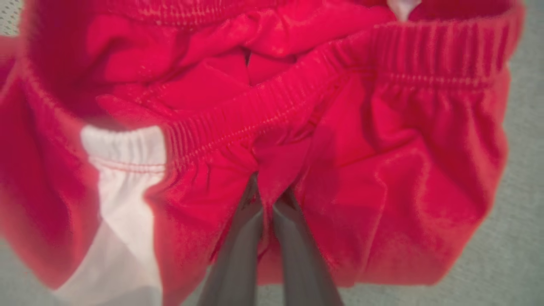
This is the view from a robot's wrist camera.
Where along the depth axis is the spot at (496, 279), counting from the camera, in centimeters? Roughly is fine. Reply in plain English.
Relative to the camera, the spot at (496, 279) sits at a depth of 10 centimeters.
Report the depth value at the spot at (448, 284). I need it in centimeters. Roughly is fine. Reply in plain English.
The spot at (448, 284) has a depth from the camera of 11 centimeters.
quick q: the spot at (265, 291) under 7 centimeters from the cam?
no
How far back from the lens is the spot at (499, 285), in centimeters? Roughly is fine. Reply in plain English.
Along the camera's viewing axis, the spot at (499, 285) is 10 centimeters out.
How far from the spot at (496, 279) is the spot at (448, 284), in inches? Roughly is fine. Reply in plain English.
The direct distance between the spot at (448, 284) and the spot at (496, 279) works out to 1 inch.
